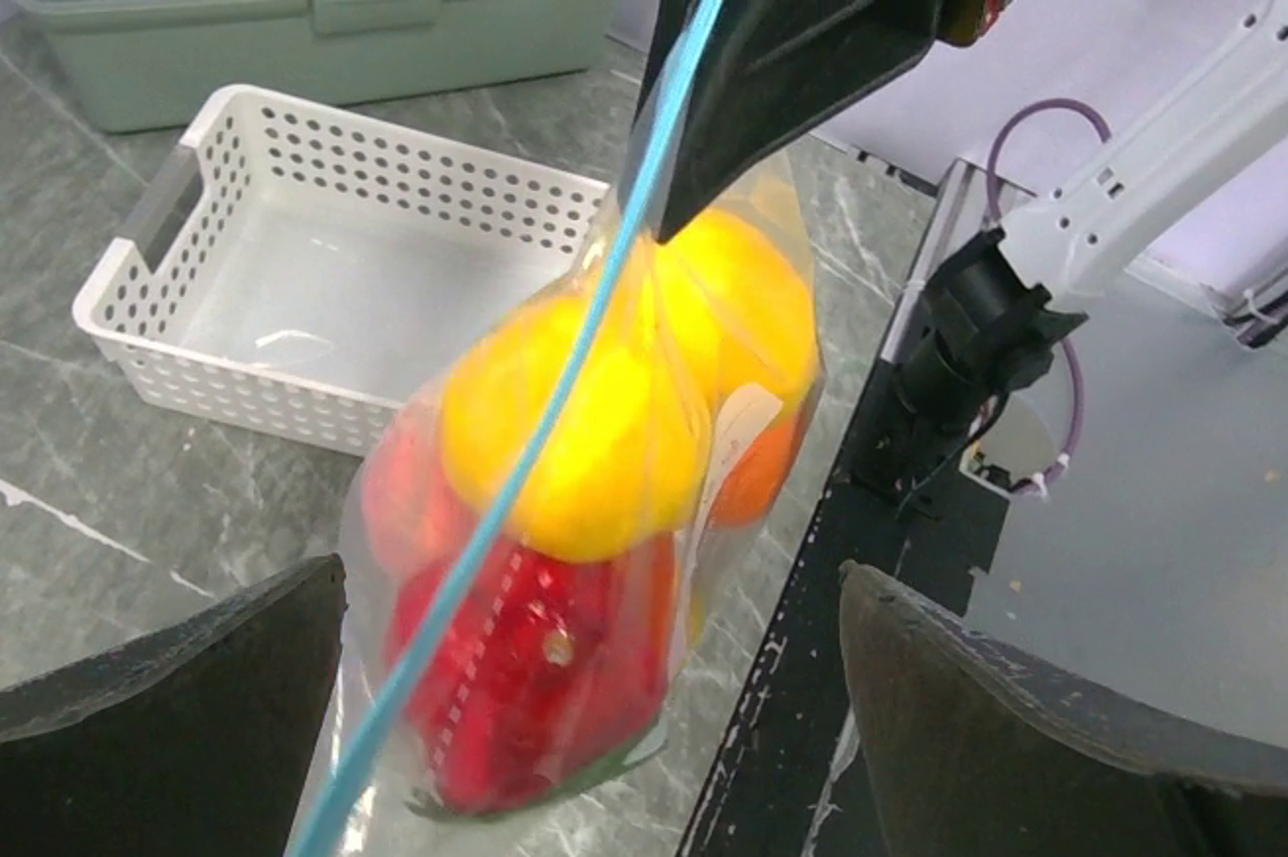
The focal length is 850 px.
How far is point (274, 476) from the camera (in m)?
0.509
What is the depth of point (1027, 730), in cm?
8.0
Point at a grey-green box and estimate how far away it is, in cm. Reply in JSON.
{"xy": [150, 54], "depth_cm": 55.7}
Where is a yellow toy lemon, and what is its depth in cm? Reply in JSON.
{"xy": [612, 486], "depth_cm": 20.5}
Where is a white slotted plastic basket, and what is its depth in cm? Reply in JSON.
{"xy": [335, 240], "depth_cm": 59.9}
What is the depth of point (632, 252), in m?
0.183
